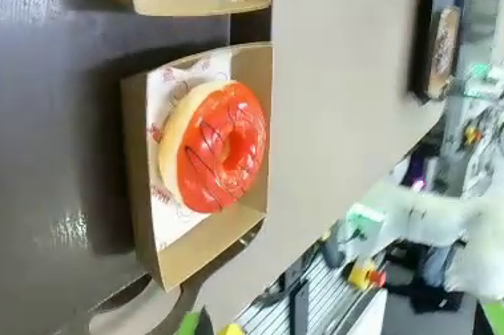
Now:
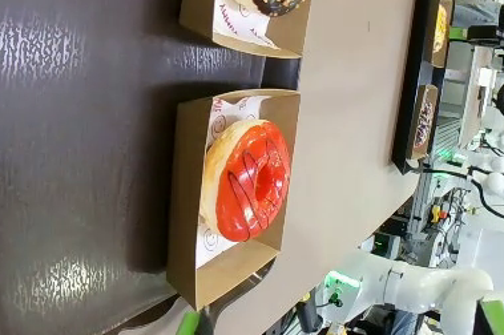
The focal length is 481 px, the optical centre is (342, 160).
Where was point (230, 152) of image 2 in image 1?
[188, 122]
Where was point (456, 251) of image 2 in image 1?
[492, 172]
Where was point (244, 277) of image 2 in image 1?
[224, 246]
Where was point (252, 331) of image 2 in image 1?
[250, 290]
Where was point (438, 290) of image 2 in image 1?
[464, 222]
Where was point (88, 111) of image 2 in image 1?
[15, 106]
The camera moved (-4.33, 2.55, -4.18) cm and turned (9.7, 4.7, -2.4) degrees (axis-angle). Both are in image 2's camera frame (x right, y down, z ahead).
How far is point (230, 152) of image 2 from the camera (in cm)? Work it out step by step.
In image 1: (188, 122)
Lens distortion: too large to triangulate
Estimated depth: about 31.1 cm
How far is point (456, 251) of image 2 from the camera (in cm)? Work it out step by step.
In image 1: (492, 172)
Lens distortion: small
With the camera's turn undone = (492, 172) rotated by (-9.7, -4.7, 2.4) degrees = (450, 259)
Shift in y = 259 - 251 = 8 px, too small to triangulate
Estimated depth: about 266.0 cm
